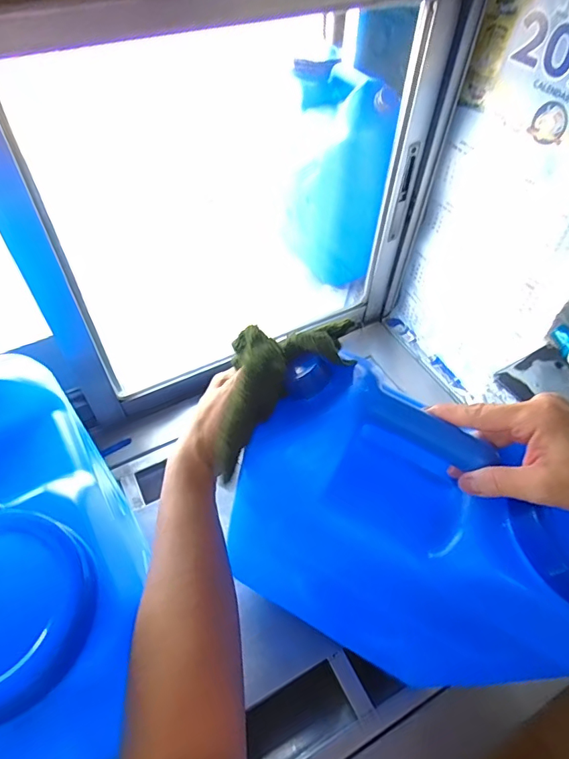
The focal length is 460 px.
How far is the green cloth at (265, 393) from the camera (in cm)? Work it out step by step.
Opposite edges: (217, 458), (355, 325)
Physical span ≈ 15.4 cm
Span in the image = √((355 − 217)² + (458 − 325)²) = 192 px
Depth = focal length × physical span / span in the image = 460 × 15.4 / 192 = 36.9 cm
